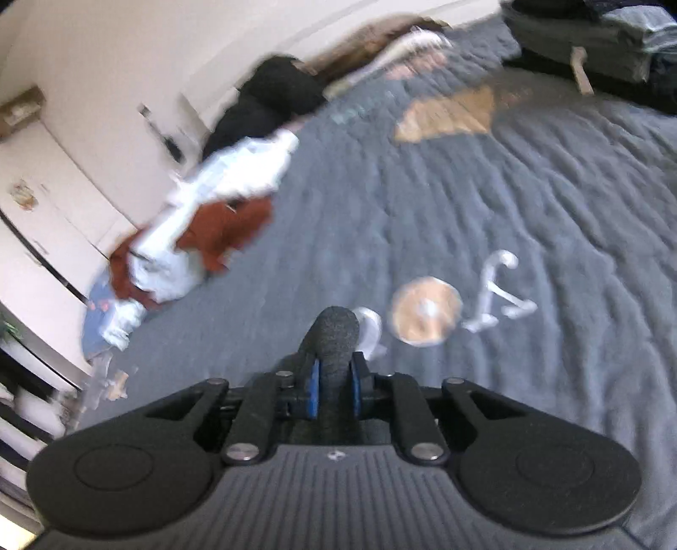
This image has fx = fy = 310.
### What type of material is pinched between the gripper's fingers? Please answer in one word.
Fabric

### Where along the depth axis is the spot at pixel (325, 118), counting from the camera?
around 0.80 m

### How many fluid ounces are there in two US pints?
32 US fluid ounces

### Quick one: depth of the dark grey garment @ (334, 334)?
around 0.14 m

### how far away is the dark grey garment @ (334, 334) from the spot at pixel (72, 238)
around 2.16 m

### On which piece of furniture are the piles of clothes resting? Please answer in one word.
Bed

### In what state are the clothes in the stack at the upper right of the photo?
The clothes in the stack are folded.

